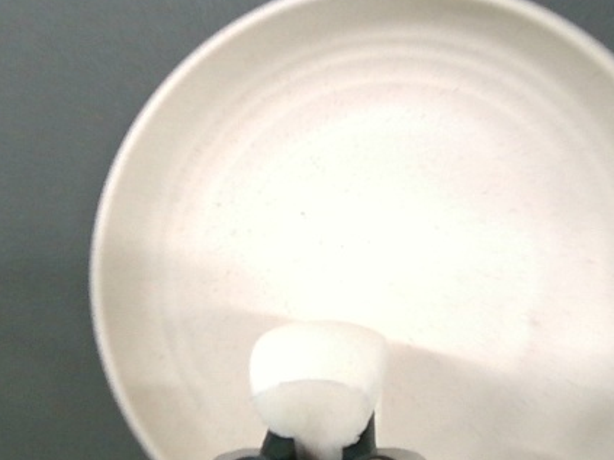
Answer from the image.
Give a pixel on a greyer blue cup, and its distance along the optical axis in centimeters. I can't tell, because I don't see any greyer blue cup.
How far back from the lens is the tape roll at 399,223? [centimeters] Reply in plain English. I'd need a view that shows the tape roll, and this one doesn't.
Where in the image can you see a plate? 475,176
Which is nearer to the camera, would you say: the spot at pixel 80,362 or the spot at pixel 572,208? Reply in plain English. Of the spot at pixel 80,362 and the spot at pixel 572,208, the shallower in depth is the spot at pixel 572,208.
Between the spot at pixel 343,163 and the spot at pixel 192,276, what's the distance? [centimeters] Reply in plain English. The straight-line distance between the spot at pixel 343,163 and the spot at pixel 192,276 is 7.0 cm.
